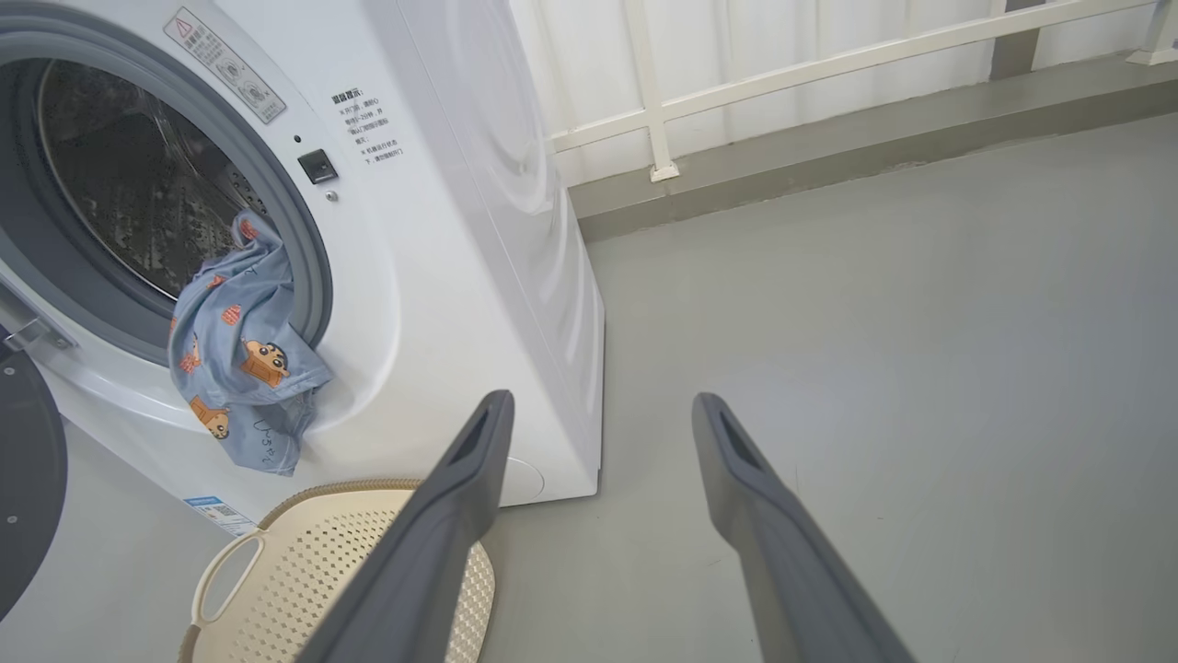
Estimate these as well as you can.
<question>Before I go further, how long is the clothes located at (239, 359), in metres? Just the number.</question>
<answer>0.229</answer>
<question>Which is closest to the camera between the grey kerb located at (827, 157) and the clothes located at (239, 359)?</question>
<answer>clothes</answer>
